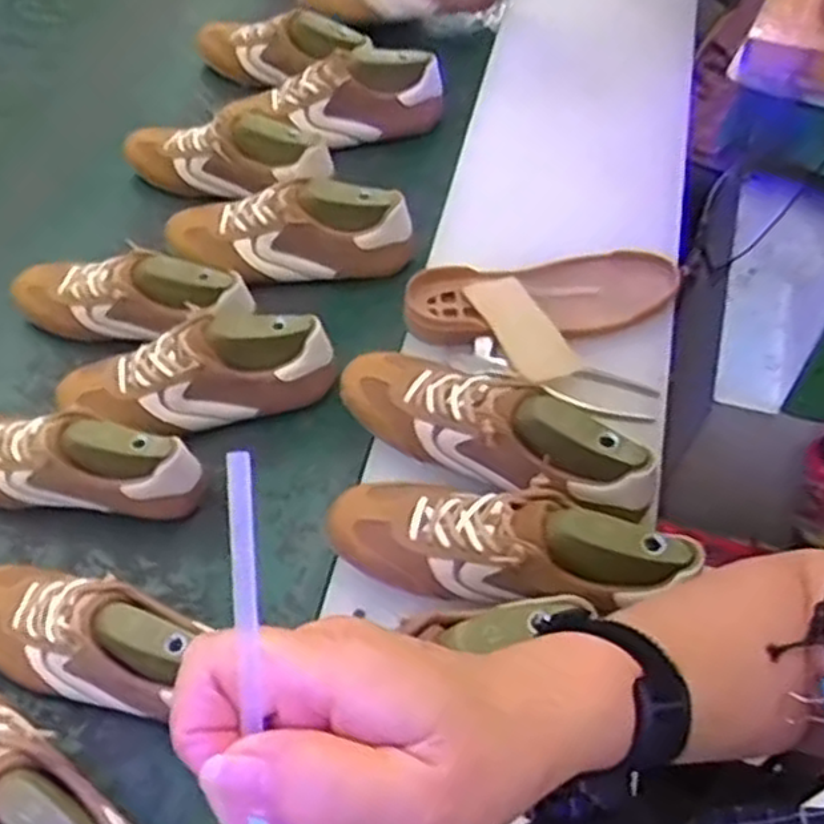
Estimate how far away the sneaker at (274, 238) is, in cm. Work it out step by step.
Opposite edges: (164, 238), (412, 226)
Actual size across the view ≈ 27.4 cm
Apparent size = √((412 − 164)² + (238 − 226)²) = 248 px
Focal length ≈ 860 px
Distance = focal length × actual size / apparent size = 860 × 27.4 / 248 = 95.0 cm
